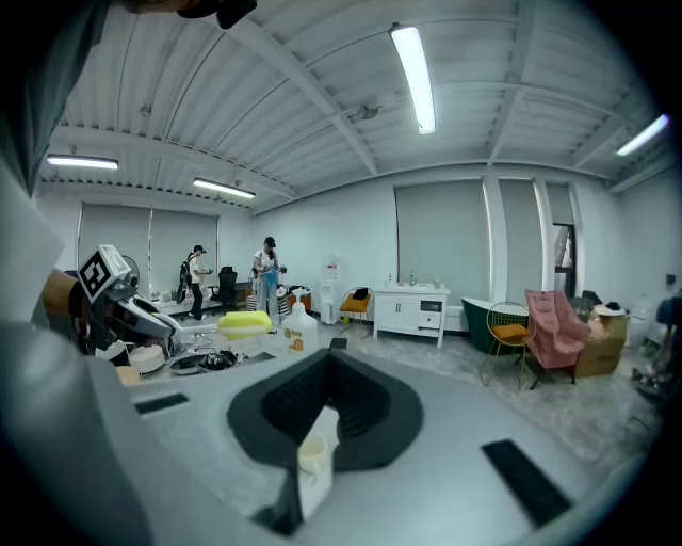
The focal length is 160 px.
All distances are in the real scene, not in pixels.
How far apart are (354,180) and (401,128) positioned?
1.218 metres

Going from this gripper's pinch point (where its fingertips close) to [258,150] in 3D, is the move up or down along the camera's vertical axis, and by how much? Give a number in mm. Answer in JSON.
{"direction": "up", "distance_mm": 1829}

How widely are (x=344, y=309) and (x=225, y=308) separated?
3078 mm

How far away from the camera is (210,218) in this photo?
11.455 feet

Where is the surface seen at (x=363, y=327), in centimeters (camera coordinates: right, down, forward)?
(53.6, 96.3, 267.5)

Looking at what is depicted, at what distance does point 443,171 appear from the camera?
2110 millimetres

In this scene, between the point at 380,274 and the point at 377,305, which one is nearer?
the point at 377,305

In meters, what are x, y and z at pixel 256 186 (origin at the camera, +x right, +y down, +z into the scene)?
(-1.624, -1.833, 2.982)

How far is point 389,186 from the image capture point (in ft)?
8.403

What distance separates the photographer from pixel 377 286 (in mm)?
2704

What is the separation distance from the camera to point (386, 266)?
104.04 inches

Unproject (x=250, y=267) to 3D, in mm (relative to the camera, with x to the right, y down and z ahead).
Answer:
(-2350, -154, 4320)

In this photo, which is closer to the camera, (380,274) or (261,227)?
(380,274)

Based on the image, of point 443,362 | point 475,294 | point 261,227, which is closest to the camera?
point 443,362

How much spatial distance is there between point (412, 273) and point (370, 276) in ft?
2.393

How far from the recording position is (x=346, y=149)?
205.0 centimetres

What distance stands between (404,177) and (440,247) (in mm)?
1361

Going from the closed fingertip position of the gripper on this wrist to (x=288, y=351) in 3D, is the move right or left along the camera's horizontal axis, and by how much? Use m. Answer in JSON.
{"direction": "left", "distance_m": 0.127}

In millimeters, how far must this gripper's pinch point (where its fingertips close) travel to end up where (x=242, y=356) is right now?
2003

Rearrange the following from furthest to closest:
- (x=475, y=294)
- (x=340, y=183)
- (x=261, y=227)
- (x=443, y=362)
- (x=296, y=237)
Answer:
1. (x=261, y=227)
2. (x=296, y=237)
3. (x=340, y=183)
4. (x=475, y=294)
5. (x=443, y=362)

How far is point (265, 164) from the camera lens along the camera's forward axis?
2.274 metres

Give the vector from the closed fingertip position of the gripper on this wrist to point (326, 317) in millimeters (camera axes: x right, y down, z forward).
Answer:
(-110, 771, 2780)

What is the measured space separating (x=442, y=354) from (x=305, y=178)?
3.660m

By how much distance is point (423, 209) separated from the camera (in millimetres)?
2407

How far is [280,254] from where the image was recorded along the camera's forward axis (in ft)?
12.426

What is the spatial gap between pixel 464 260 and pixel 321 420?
9.301ft

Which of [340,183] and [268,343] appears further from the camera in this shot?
[340,183]
